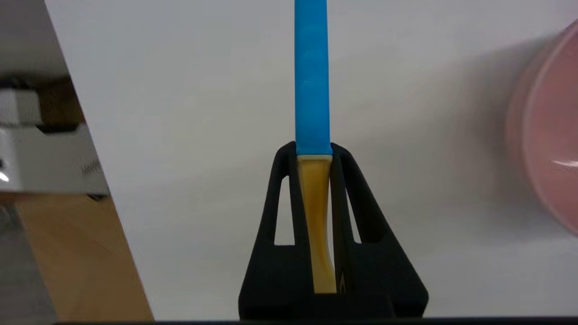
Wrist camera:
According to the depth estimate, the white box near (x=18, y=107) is 102.8 cm from the camera.
